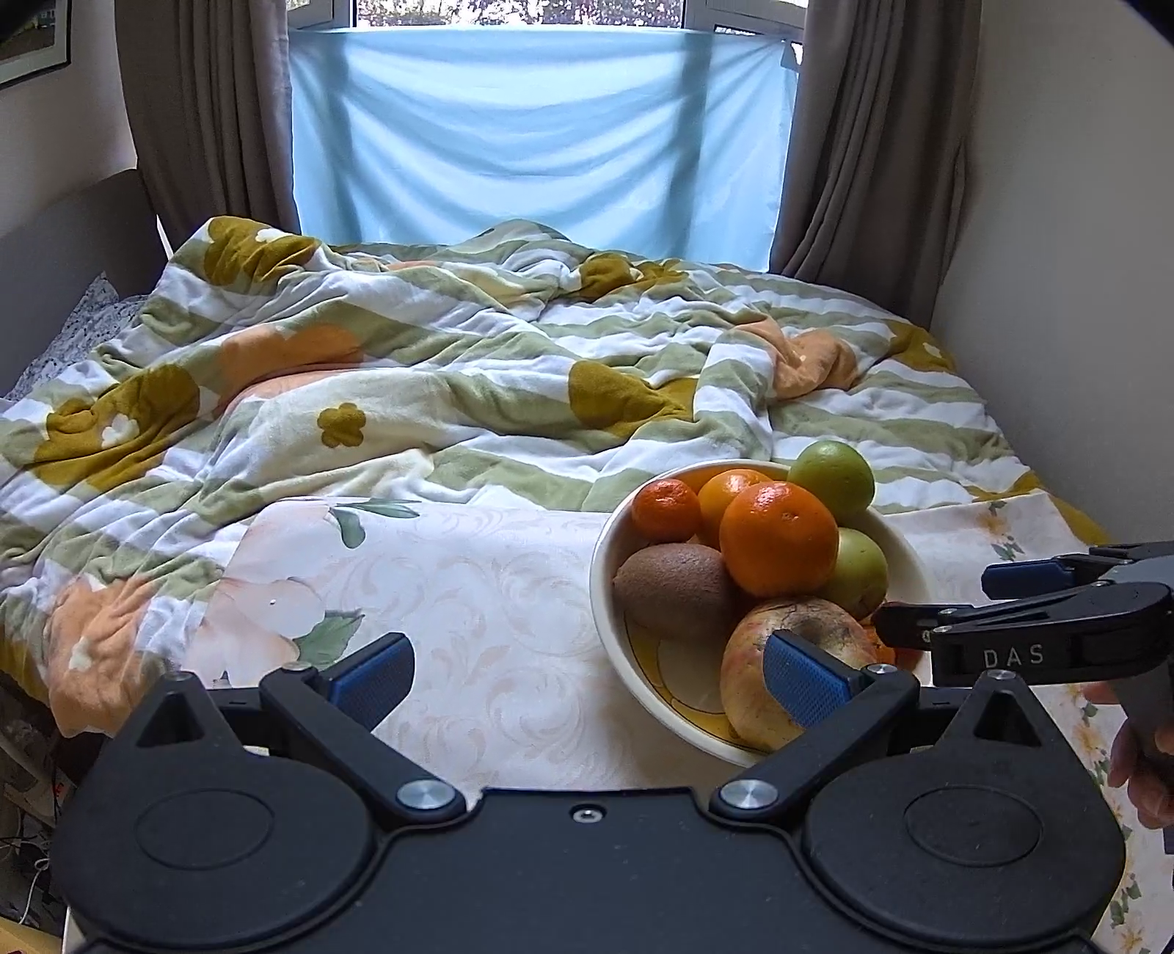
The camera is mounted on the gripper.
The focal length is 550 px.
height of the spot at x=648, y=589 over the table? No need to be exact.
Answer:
~4 cm
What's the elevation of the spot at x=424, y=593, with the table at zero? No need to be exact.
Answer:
~0 cm
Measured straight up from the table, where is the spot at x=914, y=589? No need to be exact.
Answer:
~3 cm
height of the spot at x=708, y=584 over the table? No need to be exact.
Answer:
~5 cm
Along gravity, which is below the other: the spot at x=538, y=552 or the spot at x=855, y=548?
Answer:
The spot at x=538, y=552
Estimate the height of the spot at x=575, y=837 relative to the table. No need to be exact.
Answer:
~18 cm
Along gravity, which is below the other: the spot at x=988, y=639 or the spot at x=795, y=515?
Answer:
The spot at x=795, y=515
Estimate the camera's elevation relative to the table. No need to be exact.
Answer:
~24 cm
